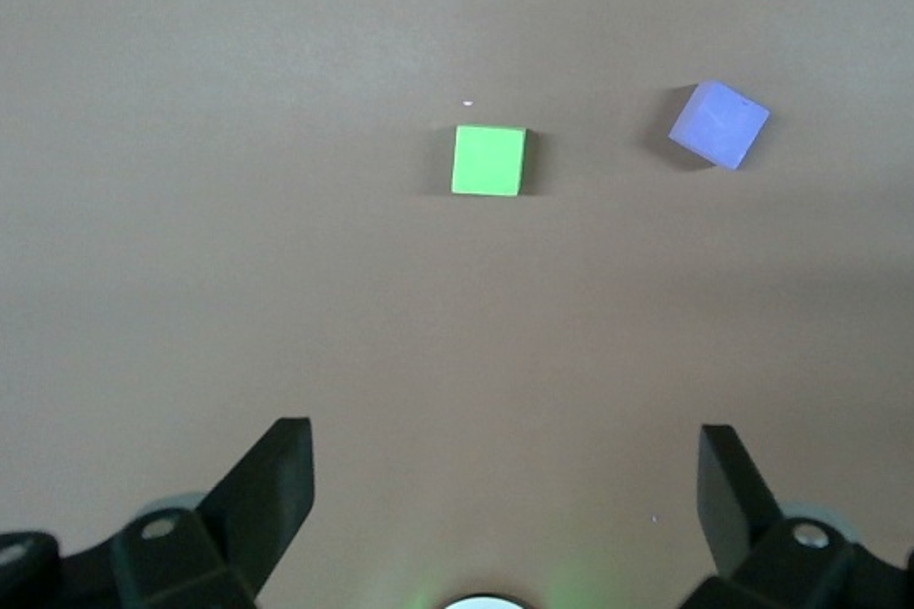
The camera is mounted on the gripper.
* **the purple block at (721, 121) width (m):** 0.066
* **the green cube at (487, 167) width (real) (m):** 0.061
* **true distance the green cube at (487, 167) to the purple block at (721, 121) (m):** 0.214
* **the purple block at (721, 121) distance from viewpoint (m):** 0.581
